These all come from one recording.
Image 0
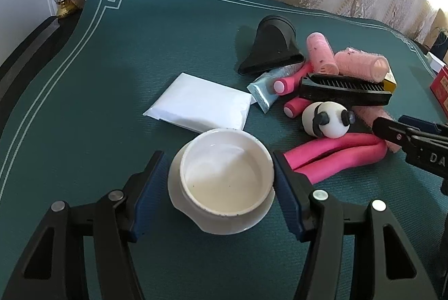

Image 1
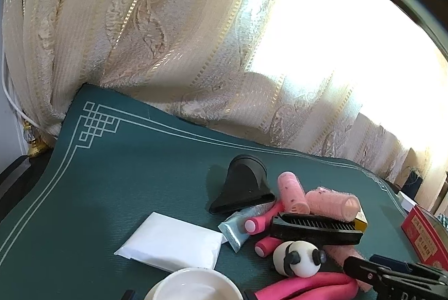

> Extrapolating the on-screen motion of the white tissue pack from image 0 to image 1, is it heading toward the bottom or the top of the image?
the bottom
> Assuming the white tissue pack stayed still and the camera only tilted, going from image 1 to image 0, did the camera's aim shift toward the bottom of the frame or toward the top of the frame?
toward the bottom of the frame
